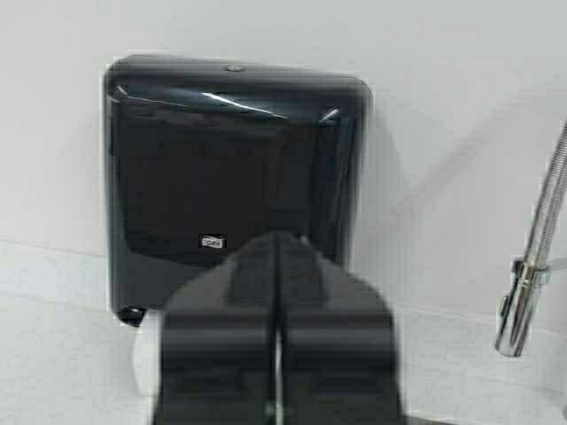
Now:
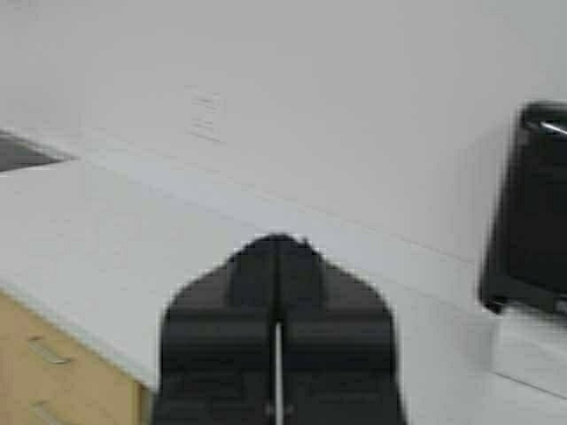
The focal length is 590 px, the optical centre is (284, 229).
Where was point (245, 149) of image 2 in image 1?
out of view
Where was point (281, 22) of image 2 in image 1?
out of view
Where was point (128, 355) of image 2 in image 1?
out of view
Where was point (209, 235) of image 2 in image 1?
out of view
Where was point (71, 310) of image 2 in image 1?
out of view
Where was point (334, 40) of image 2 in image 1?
out of view
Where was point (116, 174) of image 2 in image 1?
out of view
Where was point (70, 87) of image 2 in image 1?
out of view
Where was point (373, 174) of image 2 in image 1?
out of view
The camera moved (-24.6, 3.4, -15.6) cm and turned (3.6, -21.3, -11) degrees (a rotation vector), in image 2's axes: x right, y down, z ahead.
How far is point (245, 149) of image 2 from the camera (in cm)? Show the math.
Same point in image 1: out of view, so can't triangulate
Depth ~ 131.0 cm
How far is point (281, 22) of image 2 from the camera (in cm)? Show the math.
Same point in image 1: out of view, so can't triangulate
Depth ~ 116.5 cm
